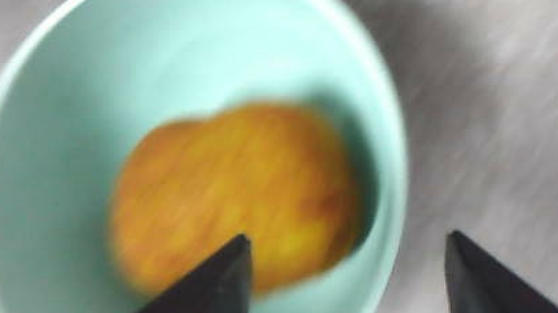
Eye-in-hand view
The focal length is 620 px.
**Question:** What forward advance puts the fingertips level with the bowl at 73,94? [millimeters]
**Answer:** 73mm or so.

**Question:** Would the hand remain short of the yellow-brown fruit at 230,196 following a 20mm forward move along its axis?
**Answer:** yep

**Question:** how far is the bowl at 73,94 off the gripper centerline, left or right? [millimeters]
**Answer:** Looks like 83mm to the left.

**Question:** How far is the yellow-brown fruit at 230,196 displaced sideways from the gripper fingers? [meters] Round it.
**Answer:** For the yellow-brown fruit at 230,196: 0.03m to the left.

